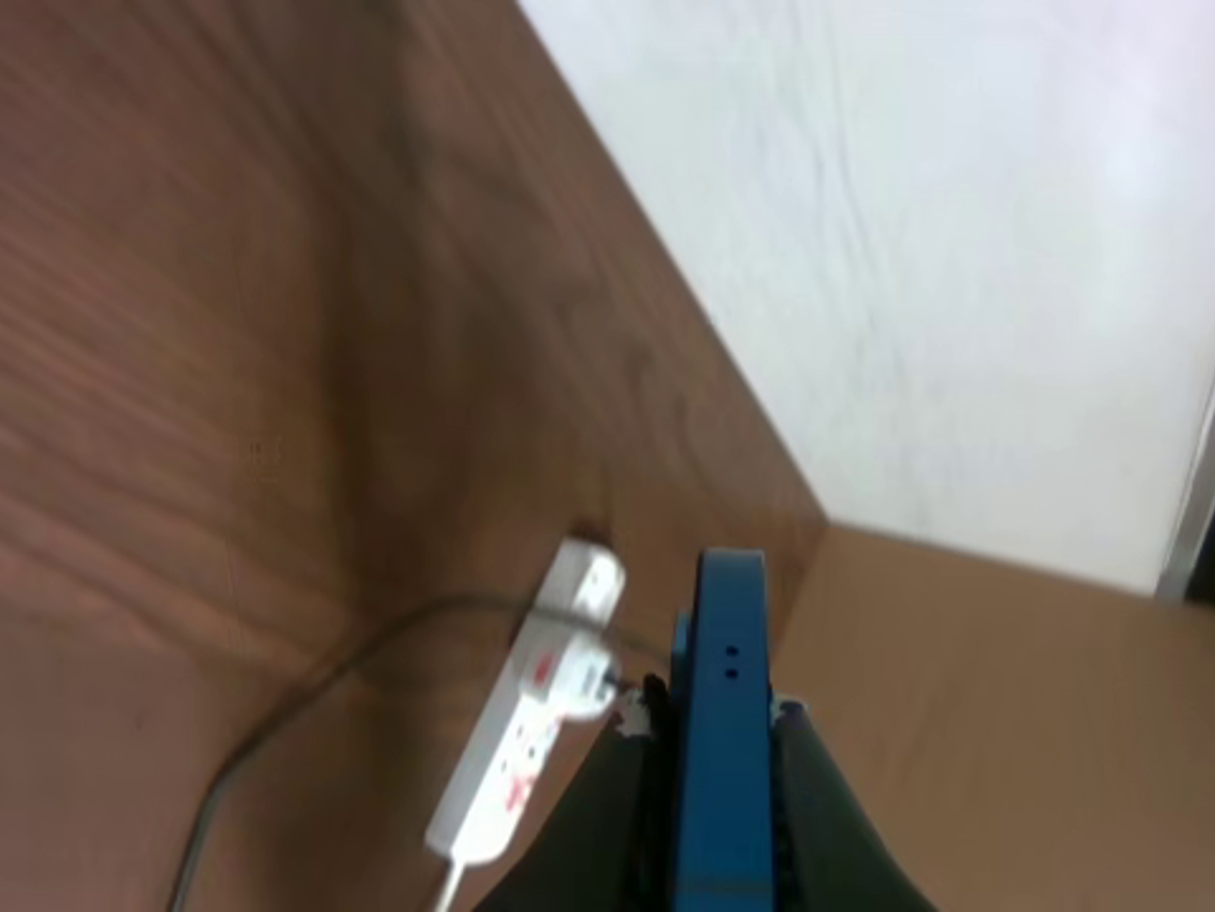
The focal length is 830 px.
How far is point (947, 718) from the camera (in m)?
0.81
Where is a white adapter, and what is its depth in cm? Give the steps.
Pixel: (550, 687)
Edge pixels: (471, 864), (616, 557)
Apparent size = √((616 − 471)² + (864 − 557)²) = 340 px
True size ≈ 20.8 cm
Distance from the camera = focal length × true size ÷ apparent size = 830 × 20.8 ÷ 340 = 50.8 cm
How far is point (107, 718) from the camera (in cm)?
32.6
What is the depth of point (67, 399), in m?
0.29
